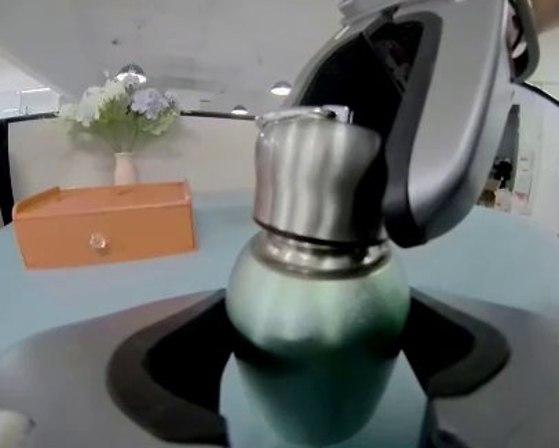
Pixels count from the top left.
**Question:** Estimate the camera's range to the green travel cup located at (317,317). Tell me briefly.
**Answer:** About 70 millimetres.

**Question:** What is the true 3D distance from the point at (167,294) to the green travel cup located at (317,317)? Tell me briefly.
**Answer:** roughly 187 millimetres

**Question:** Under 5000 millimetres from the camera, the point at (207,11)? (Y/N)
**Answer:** Y.

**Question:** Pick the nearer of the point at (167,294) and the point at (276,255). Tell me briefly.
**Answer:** the point at (276,255)

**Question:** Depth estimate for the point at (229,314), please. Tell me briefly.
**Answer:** 95 millimetres.

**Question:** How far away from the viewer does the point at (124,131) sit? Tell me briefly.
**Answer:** Depth: 434 millimetres.

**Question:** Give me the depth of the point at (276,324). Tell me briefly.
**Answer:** 75 millimetres.

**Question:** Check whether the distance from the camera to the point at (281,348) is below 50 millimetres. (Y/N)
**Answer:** N.

